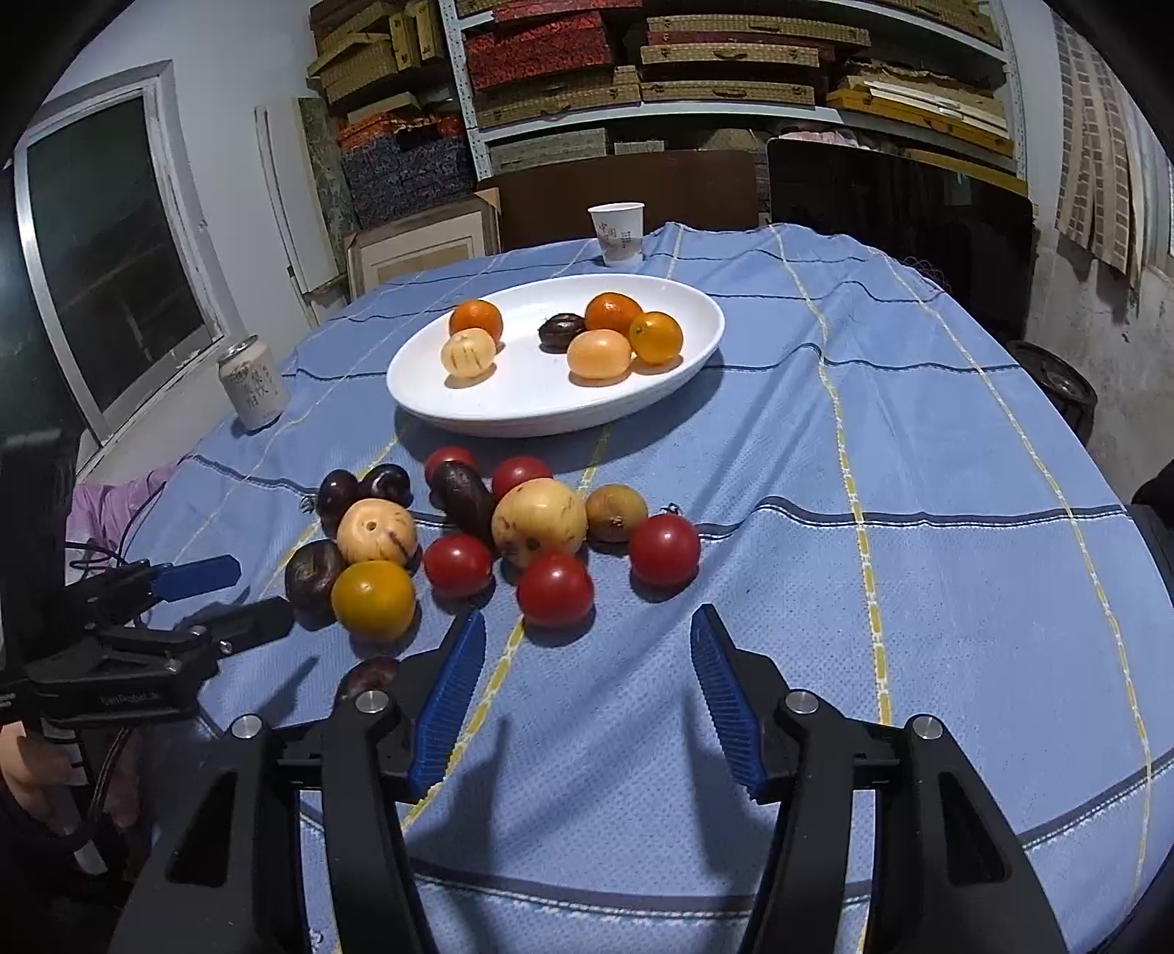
**Does the round red tomato at column 555, row 589 stretch wider than 5 cm? Reply YES or NO.**
NO

**Next: the white paper cup at column 618, row 234 or the white oval plate at column 514, row 419, which is closer to the camera?**
The white oval plate

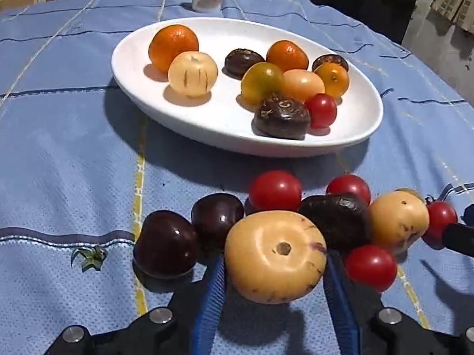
**Next: the bench at column 36, row 168 or the white plate at column 368, row 129, which is closer to the camera?**
The bench

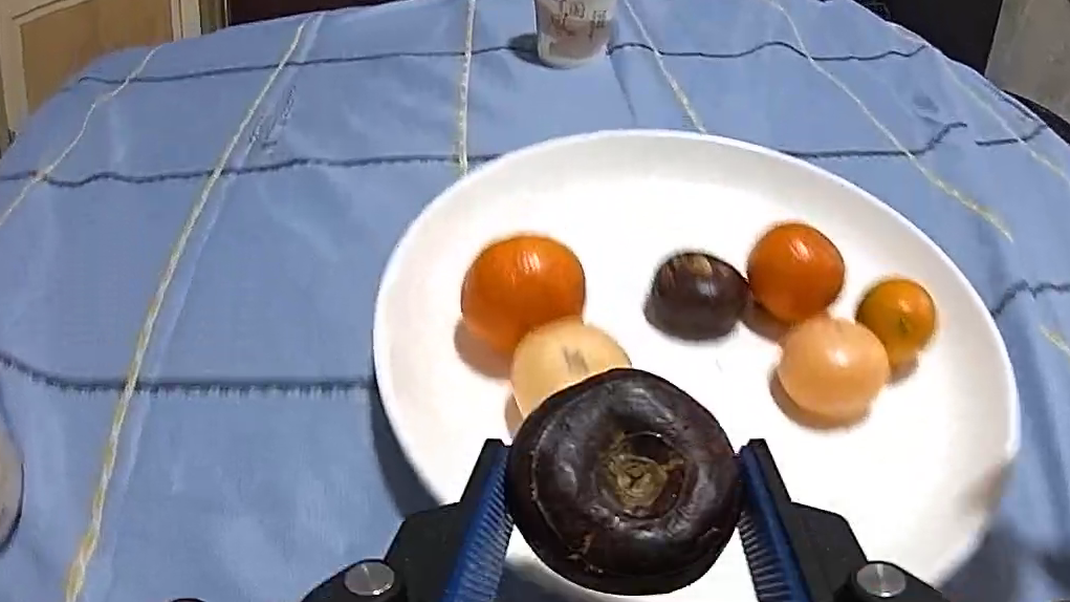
**Next: the paper cup at column 575, row 7 or the white plate at column 675, row 180, which is closer to the camera?**
The white plate

